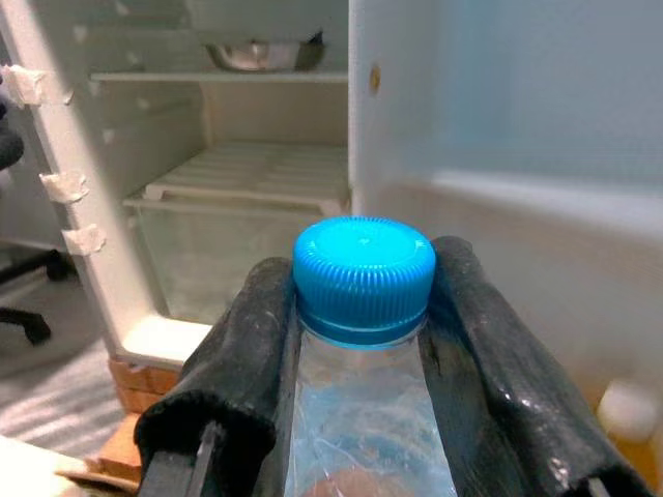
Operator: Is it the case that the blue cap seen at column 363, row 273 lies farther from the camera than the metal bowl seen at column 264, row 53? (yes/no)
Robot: No
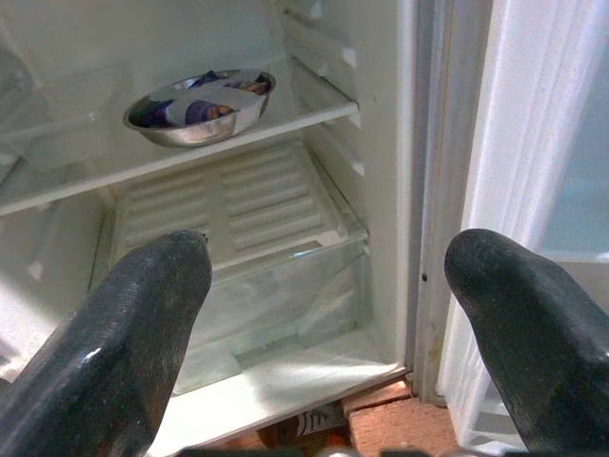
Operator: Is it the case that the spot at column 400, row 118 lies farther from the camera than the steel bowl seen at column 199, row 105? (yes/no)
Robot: No
